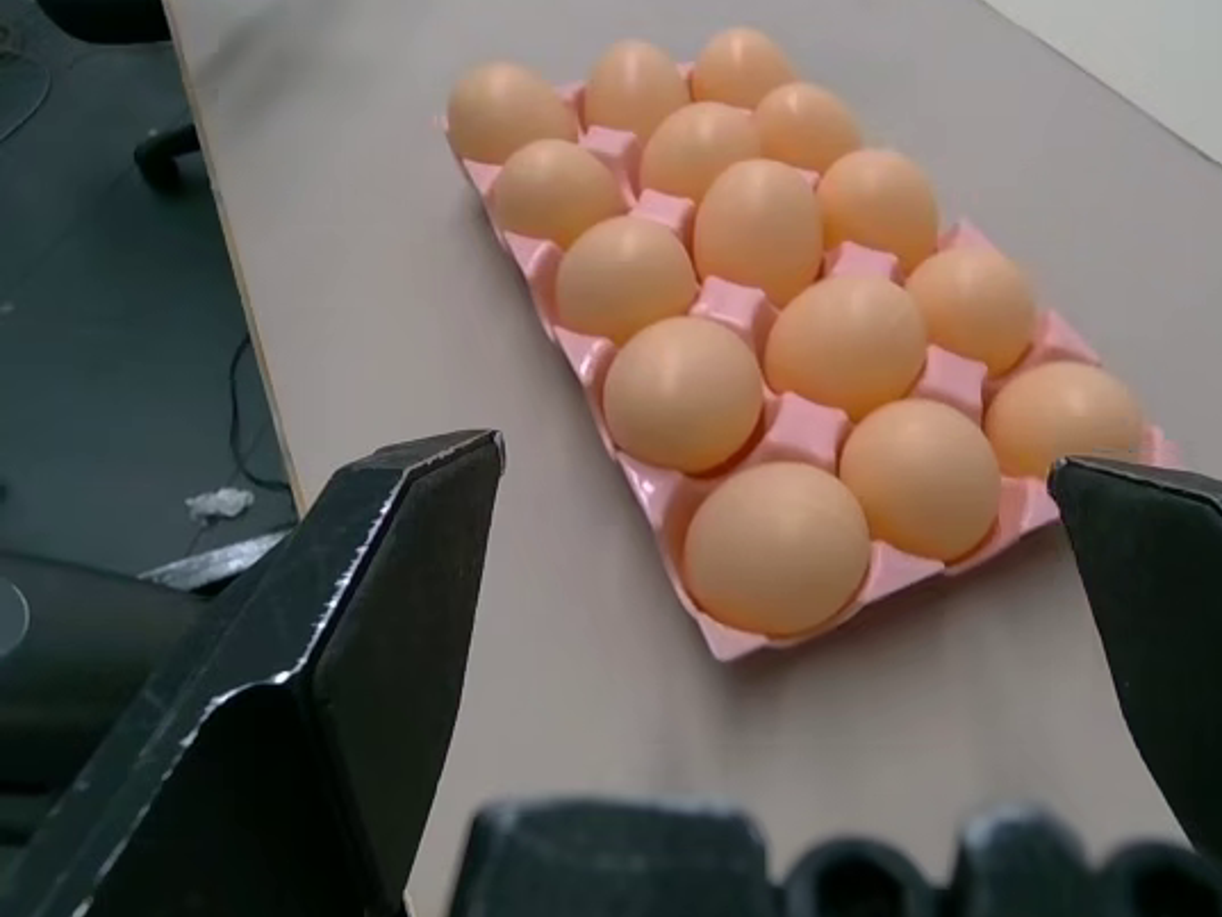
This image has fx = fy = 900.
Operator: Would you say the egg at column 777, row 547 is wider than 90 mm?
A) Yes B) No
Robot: B
